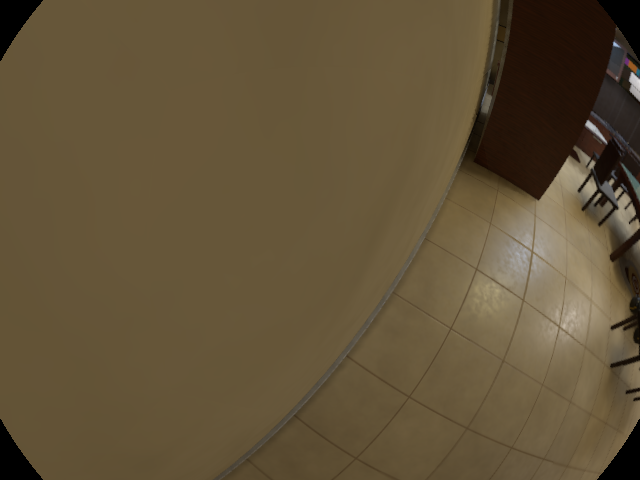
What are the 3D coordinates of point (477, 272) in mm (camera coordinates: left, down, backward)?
(-1147, 237, -1313)

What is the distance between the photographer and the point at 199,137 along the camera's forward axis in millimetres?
61

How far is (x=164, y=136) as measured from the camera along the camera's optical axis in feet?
0.167

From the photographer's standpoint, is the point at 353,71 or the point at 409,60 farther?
the point at 409,60

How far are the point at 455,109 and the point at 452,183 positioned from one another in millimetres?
1619

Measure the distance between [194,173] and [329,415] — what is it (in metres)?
1.405

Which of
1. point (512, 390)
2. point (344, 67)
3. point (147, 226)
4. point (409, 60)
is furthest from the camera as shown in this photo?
point (512, 390)

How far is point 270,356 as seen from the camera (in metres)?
0.223

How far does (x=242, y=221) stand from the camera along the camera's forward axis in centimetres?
9.9

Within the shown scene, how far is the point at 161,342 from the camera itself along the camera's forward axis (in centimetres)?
8.5

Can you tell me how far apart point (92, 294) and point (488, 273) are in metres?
1.833

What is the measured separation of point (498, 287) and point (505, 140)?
1.419 meters

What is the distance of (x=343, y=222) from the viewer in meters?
0.195

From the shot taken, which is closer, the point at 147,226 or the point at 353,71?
the point at 147,226

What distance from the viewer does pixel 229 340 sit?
138 mm

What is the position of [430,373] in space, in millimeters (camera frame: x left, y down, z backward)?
(-663, 801, -1040)

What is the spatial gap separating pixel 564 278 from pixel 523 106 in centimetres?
157.0

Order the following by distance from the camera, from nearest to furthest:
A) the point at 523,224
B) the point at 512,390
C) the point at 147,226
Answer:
the point at 147,226 → the point at 512,390 → the point at 523,224

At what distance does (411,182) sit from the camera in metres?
0.349

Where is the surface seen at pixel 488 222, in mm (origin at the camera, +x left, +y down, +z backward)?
(-1444, -150, -1505)

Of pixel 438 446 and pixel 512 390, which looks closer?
pixel 438 446

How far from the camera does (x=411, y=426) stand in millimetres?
883

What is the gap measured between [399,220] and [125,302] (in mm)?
433
